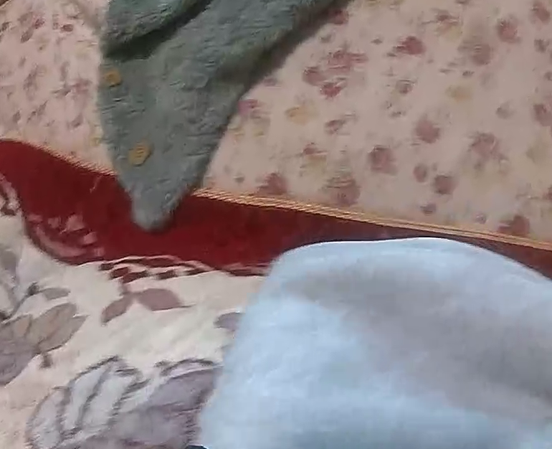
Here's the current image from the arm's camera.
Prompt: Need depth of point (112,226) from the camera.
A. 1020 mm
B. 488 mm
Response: B. 488 mm

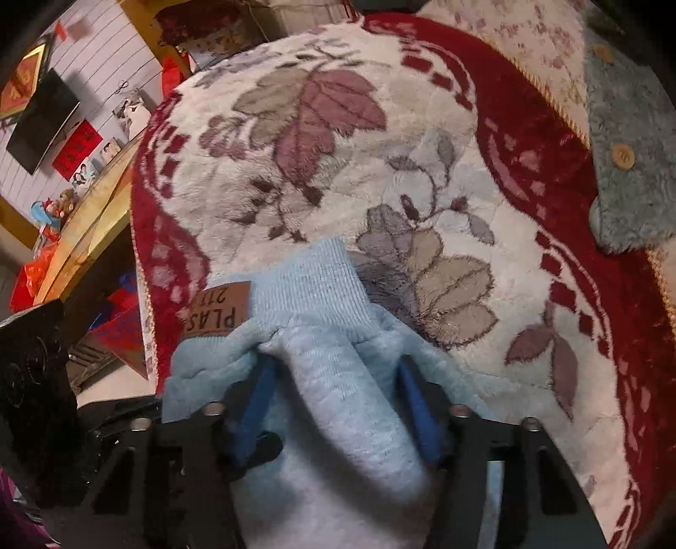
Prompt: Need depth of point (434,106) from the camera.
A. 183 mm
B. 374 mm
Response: A. 183 mm

